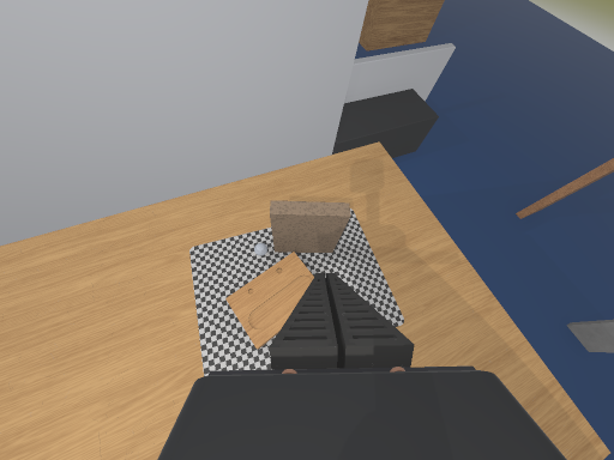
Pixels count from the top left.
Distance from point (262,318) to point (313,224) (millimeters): 177
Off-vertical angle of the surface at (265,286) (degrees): 90
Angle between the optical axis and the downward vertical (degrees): 27
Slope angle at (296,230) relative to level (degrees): 90
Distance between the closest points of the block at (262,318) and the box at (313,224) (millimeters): 11
